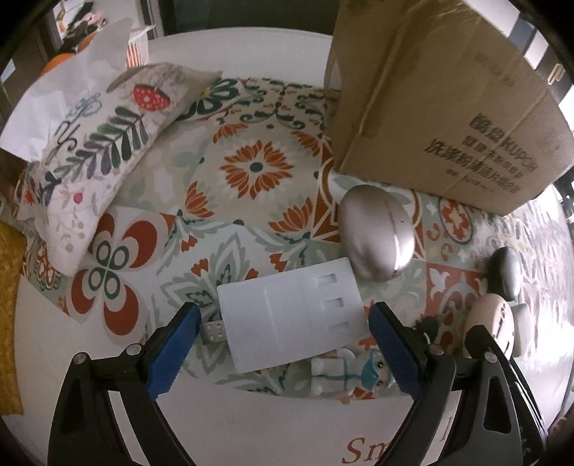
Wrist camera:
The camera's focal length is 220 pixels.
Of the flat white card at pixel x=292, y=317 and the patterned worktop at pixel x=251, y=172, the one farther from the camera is the patterned worktop.
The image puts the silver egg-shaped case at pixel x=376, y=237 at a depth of 11.5 cm.
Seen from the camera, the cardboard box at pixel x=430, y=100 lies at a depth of 7.8 cm.
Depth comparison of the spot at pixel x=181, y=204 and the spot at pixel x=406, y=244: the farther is the spot at pixel x=181, y=204.
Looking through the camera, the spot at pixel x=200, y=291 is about 12.4 cm away.
